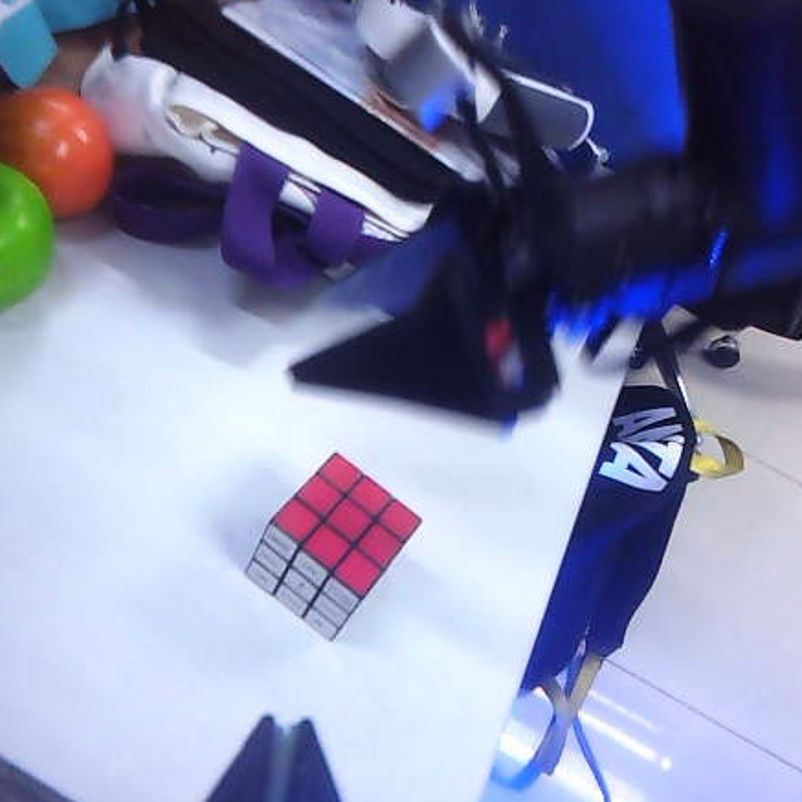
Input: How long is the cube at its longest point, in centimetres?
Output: 7.9 cm, roughly.
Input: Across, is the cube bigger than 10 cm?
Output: no
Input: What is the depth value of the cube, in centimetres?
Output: The camera is 39.3 cm from the cube.
